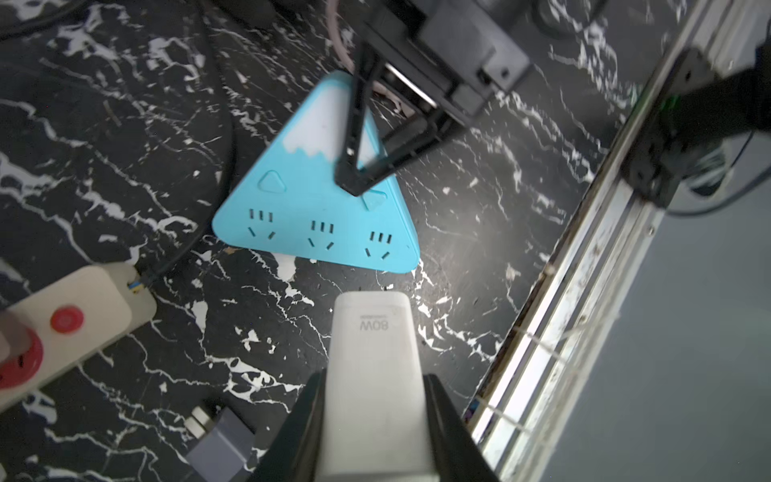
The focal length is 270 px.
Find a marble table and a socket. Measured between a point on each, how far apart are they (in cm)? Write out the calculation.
Marble table: at (500, 125), depth ≈ 27.4 cm
Socket: at (309, 209), depth ≈ 18.1 cm
Difference across the image ≈ 19.3 cm
Depth difference = 27.4 − 18.1 = 9.3 cm
Straight-line distance = √(difference across the image² + depth difference²) = √(19.3² + 9.3²) = 21.4 cm
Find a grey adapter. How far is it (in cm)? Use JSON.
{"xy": [225, 442], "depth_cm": 18.6}
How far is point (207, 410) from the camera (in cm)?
20.7
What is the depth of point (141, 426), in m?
0.20
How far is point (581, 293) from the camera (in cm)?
28.8
